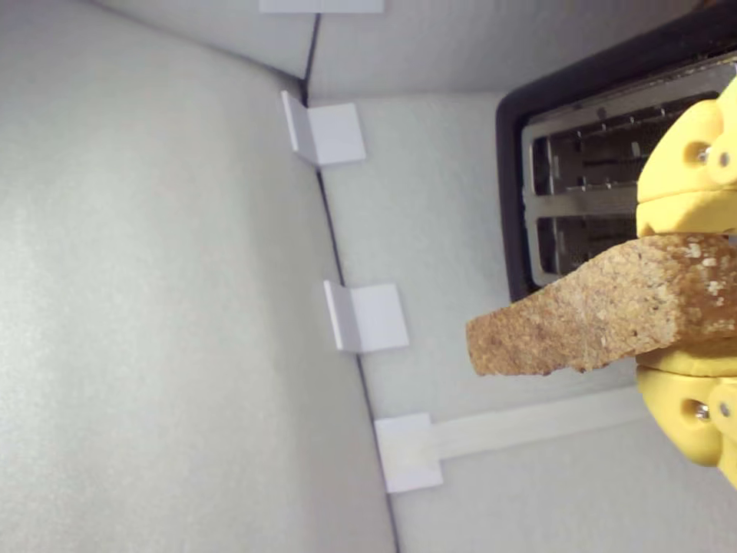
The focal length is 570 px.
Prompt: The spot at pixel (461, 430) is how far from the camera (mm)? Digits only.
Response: 597

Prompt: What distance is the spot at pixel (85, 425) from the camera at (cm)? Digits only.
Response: 36.1

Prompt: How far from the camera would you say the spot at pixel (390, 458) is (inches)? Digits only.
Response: 22.6

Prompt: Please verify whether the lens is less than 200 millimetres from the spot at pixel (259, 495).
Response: no

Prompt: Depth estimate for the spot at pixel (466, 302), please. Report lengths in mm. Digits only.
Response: 629

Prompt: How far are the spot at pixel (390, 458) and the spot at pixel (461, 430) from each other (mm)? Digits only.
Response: 81

